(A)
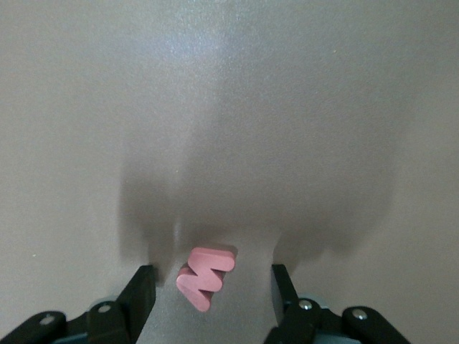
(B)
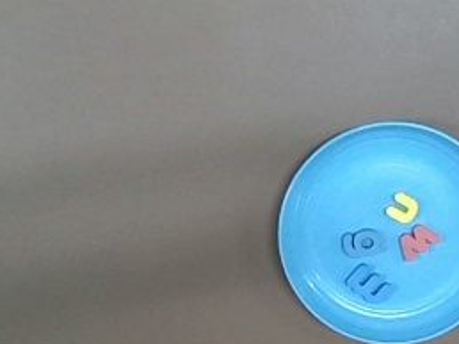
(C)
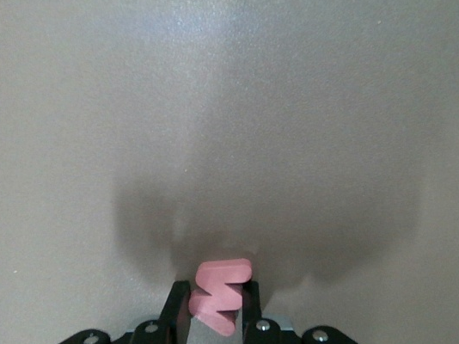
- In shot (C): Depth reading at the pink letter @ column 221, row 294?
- 14.8 cm
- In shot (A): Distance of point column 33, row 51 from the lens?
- 14.3 cm
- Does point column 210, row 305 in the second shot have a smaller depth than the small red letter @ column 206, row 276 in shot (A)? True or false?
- false
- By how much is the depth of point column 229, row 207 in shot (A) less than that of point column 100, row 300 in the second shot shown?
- 50.7 cm
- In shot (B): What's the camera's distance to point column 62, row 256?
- 66.0 cm
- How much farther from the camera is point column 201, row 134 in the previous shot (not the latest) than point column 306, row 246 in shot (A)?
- 46.2 cm
